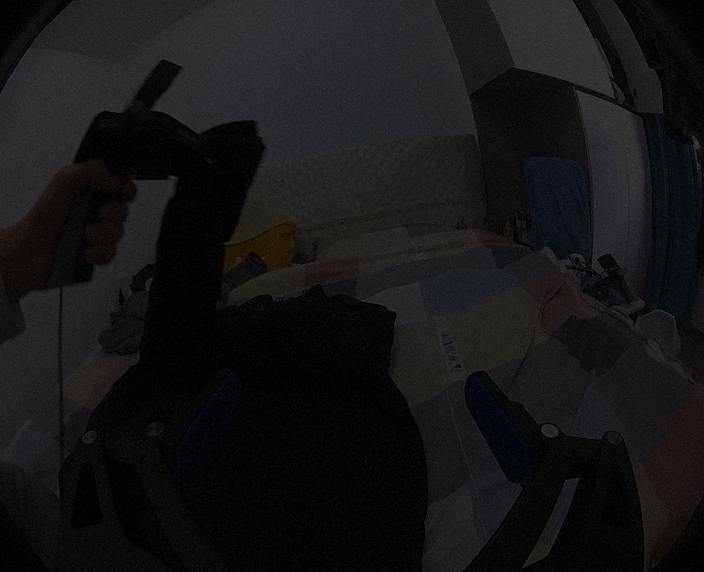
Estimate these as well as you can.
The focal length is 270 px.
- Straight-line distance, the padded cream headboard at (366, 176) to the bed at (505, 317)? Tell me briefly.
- Close to 95.2 cm.
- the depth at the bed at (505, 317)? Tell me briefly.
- It's about 47.7 cm away.
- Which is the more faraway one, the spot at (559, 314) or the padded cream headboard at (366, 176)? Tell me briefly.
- The padded cream headboard at (366, 176) is further.
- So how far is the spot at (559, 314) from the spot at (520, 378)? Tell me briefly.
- The distance is about 21.6 cm.
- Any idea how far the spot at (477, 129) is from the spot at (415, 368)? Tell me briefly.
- About 127.6 cm.
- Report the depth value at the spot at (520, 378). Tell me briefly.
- Depth: 32.0 cm.
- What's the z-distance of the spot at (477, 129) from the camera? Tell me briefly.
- Looks like 107.0 cm.
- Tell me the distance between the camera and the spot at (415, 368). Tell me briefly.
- The spot at (415, 368) sits about 42.2 cm away.
